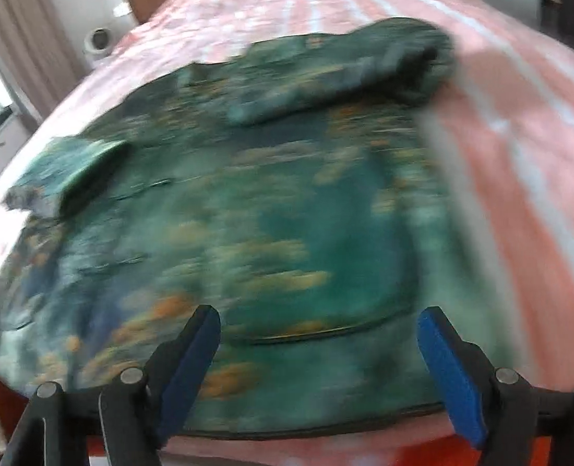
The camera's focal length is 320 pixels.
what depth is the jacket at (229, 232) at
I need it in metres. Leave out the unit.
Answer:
0.222
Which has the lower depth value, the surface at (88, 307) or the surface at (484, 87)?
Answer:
surface at (88, 307)
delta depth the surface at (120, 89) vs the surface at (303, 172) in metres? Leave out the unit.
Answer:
0.499
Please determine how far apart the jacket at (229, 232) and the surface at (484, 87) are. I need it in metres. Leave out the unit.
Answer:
0.337
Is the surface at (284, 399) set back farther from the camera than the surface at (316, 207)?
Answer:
No
